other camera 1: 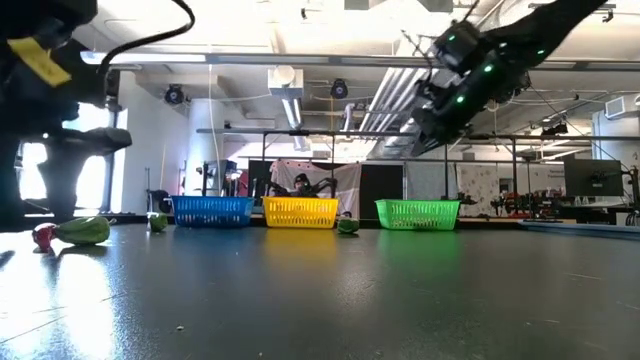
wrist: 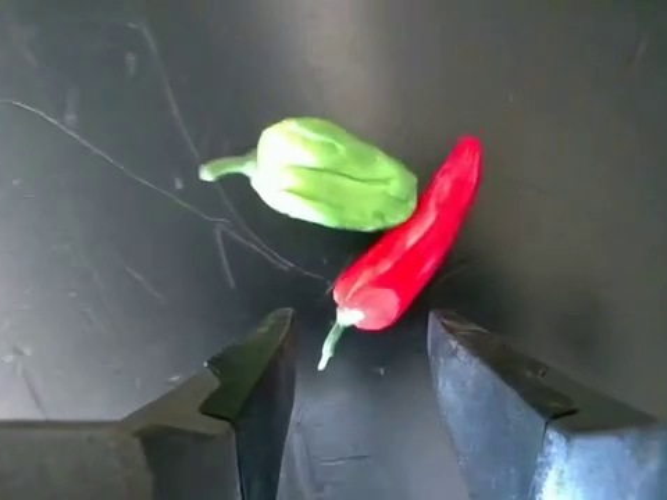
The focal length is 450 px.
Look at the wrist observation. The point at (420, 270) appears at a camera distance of 10.2 centimeters.
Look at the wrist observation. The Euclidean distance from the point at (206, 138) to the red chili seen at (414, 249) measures 6.5 centimeters.
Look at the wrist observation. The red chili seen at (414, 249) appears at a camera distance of 10.2 centimeters.
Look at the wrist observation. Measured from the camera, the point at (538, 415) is 6.2 centimeters away.
